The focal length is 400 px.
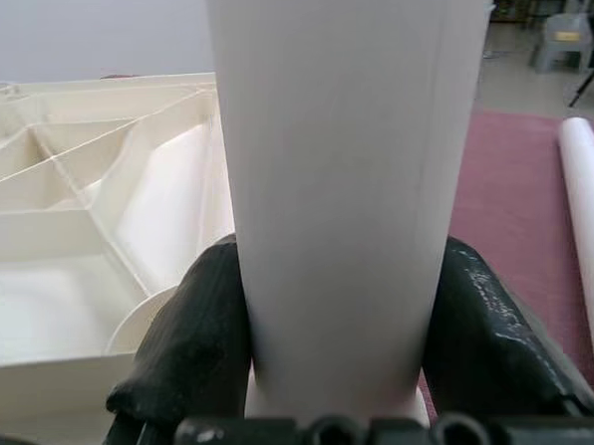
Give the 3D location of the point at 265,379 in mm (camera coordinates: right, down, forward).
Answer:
(-6, 30, 78)

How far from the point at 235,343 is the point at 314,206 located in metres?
0.027

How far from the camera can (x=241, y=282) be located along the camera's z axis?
2.82 inches

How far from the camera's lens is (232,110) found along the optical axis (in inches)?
2.27

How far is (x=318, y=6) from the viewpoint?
48 mm

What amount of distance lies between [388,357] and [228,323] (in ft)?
0.092

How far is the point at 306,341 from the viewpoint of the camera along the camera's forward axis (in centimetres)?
6.7

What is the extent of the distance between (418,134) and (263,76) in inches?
0.86

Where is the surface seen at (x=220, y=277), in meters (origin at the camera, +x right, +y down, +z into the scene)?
(-0.013, 0.009, 0.070)

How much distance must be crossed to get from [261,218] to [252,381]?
1.61 inches

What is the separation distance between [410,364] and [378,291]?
2.2 cm

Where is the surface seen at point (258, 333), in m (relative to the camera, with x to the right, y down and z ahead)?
(-0.007, 0.020, 0.072)

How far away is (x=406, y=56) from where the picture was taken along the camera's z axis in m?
0.050

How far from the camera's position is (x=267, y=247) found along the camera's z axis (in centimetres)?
6.2

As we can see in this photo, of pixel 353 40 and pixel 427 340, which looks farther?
pixel 427 340

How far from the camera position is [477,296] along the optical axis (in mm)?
64

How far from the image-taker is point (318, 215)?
0.056 metres

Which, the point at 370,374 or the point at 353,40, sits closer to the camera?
the point at 353,40

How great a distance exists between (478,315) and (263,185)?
0.038m

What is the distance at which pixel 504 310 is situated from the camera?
2.42 inches
